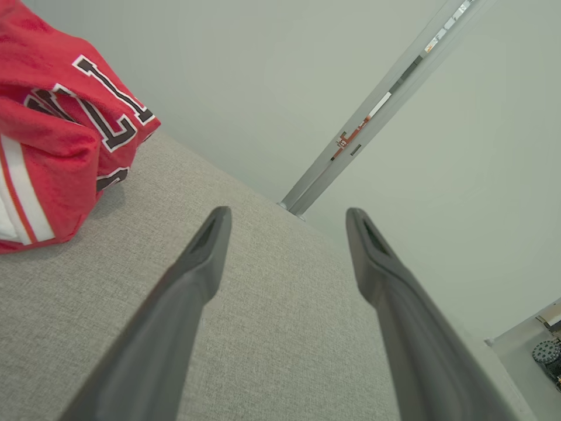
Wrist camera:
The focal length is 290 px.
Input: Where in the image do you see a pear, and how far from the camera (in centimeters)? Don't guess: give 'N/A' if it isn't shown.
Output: N/A
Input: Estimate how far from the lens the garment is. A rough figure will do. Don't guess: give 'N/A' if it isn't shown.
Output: 16 cm, roughly.
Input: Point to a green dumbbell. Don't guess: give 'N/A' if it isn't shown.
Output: N/A
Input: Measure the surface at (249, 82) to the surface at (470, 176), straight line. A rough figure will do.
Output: Best guess: 64 cm.
